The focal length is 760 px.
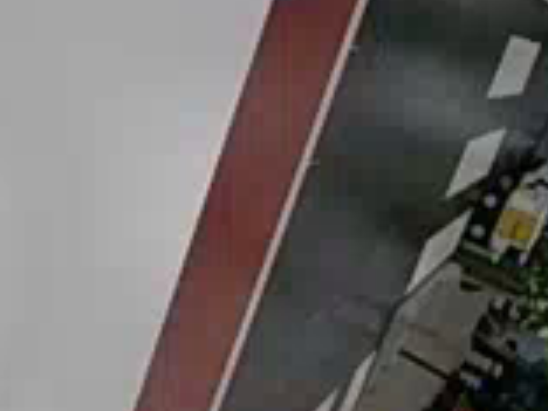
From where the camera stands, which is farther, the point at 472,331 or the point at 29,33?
the point at 472,331

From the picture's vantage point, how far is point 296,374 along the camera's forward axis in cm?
462.2

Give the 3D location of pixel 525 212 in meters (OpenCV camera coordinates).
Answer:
(2.727, 0.052, 8.740)

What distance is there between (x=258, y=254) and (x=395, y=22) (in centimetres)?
126.5

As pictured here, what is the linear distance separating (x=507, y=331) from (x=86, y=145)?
9871 mm

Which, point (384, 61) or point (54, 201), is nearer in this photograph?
point (54, 201)

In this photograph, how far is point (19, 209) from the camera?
380 millimetres

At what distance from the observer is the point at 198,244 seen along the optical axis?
263.1 centimetres

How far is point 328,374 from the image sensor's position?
5387 mm

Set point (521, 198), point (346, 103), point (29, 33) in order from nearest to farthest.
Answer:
point (29, 33) → point (346, 103) → point (521, 198)

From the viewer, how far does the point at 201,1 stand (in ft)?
1.461

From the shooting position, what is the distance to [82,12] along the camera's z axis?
355 mm

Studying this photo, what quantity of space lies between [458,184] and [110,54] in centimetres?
664.4

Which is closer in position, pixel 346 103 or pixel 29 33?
pixel 29 33

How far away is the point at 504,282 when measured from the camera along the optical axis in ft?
28.868

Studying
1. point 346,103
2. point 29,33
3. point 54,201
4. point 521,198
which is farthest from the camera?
point 521,198

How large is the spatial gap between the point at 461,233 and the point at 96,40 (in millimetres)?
8648

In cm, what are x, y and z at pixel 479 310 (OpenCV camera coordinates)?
(247.2, 125.9, 979.8)

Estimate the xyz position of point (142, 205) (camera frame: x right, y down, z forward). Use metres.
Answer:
(-0.085, 0.000, 0.485)

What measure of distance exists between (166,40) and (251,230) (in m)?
2.590

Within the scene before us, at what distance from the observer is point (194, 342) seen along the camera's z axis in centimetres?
299.6

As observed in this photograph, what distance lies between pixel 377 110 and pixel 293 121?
1028mm

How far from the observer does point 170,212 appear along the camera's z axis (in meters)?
0.523
